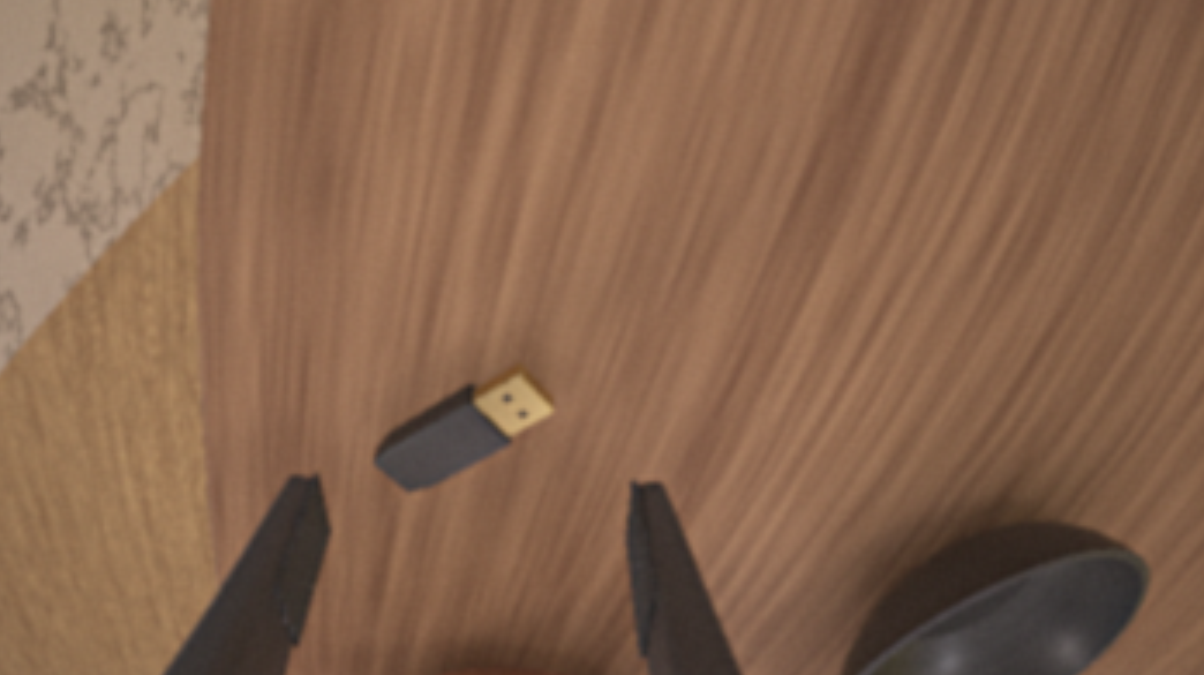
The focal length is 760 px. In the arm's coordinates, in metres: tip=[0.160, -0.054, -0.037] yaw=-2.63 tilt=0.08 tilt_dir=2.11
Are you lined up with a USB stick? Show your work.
USB stick: pixel (461, 430)
Going straight down, the gripper lands at: (481, 426)
Gap right in the image ≈ -0.005 m
Gap up in the image ≈ -0.002 m
Image right, in the arm's axes = (cos(yaw), sin(yaw)) = (cos(-2.63), sin(-2.63)) = (-0.872, -0.490)
Image up, in the arm's axes = (-sin(yaw), cos(yaw)) = (0.490, -0.872)
Move = gap right × image right + gap up × image up = -0.005 × (-0.872, -0.490) + (-0.002) × (0.490, -0.872) = (0.003, 0.004) m
Goal = tip + move = (0.160, -0.054) + (0.003, 0.004) = (0.163, -0.050) m
Distance to move = √(0.003² + 0.004²) = 0.005 m
Lined up (within 0.02 m)? 0.005 < 0.02, so yes
